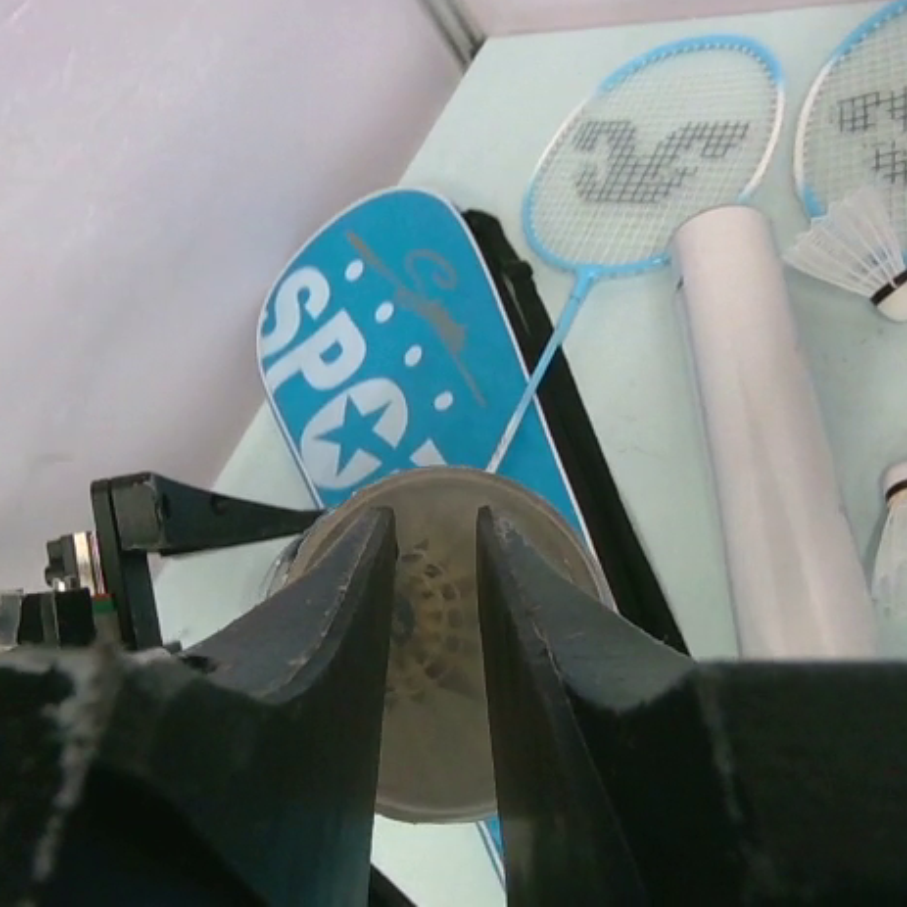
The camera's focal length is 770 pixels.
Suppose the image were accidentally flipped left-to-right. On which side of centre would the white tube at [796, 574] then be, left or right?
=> Left
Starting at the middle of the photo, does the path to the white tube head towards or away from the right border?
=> Towards
